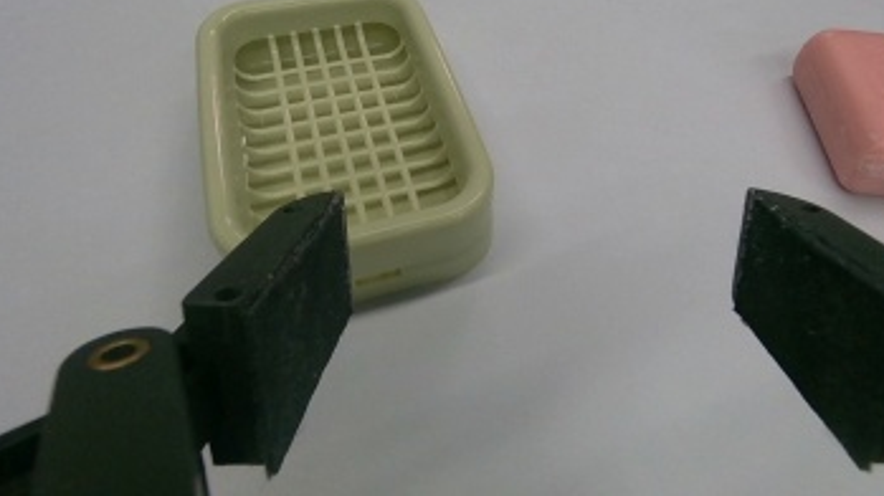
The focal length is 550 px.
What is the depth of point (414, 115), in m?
0.21
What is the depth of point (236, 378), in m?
0.07
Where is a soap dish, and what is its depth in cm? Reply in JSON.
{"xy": [335, 112], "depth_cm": 20.3}
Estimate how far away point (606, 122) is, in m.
0.23
